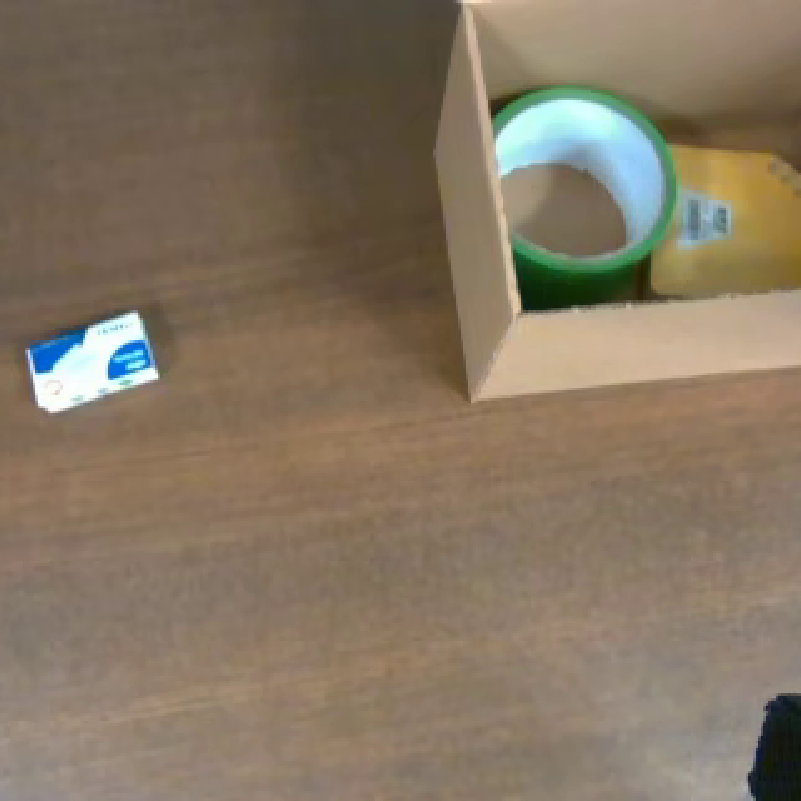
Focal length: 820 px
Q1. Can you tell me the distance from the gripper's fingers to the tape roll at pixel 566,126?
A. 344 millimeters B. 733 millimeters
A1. A

